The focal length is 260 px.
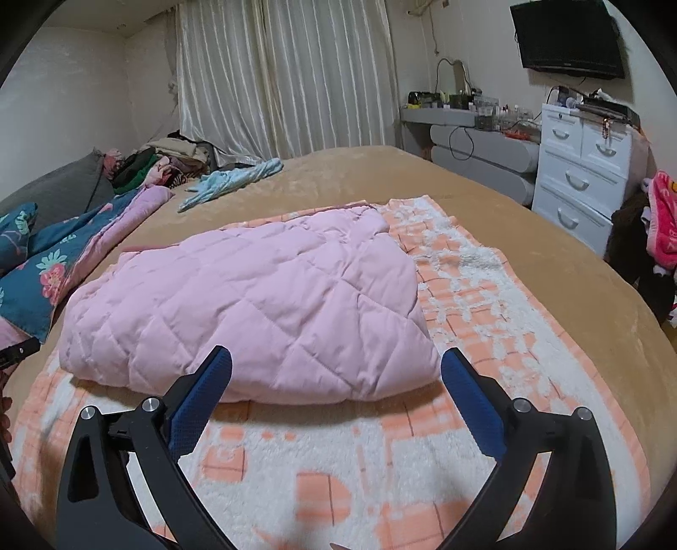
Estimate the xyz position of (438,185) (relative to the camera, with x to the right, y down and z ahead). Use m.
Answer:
(0.305, -0.279, 0.703)

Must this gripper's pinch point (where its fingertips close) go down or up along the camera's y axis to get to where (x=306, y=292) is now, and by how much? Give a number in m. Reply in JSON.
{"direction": "up", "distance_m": 0.023}

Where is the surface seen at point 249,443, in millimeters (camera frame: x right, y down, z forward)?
(-80, 153, 195)

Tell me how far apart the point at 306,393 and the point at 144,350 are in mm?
171

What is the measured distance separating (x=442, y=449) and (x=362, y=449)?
68mm

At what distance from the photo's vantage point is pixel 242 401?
235mm

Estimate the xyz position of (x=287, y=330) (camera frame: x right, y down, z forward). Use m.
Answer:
(-0.041, 0.044, 0.211)

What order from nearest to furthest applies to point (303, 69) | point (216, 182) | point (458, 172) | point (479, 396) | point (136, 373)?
point (479, 396) < point (136, 373) < point (216, 182) < point (458, 172) < point (303, 69)

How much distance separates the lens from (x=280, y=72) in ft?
6.255

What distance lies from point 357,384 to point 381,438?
56 millimetres

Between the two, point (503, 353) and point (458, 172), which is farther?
point (458, 172)

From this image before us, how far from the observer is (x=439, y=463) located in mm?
157

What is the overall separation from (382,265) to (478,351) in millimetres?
139

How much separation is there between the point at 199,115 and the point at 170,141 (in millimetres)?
469

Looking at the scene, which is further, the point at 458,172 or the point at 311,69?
the point at 311,69

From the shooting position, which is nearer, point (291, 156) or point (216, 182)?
point (216, 182)

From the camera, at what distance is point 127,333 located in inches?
8.07

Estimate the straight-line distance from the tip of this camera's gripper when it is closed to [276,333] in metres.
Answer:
0.097

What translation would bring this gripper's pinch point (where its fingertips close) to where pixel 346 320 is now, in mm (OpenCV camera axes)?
(7, -1, 85)

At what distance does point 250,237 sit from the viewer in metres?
0.328

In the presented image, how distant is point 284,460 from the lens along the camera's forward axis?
0.180 metres

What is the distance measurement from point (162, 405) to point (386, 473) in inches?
7.06

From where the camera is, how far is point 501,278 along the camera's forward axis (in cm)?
32.5

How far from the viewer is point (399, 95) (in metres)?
2.231

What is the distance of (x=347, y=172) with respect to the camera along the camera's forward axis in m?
0.931

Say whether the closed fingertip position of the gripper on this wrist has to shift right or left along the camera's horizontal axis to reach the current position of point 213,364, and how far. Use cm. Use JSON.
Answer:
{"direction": "left", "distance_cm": 5.2}

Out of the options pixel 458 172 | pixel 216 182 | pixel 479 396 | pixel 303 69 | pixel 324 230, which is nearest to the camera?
pixel 479 396
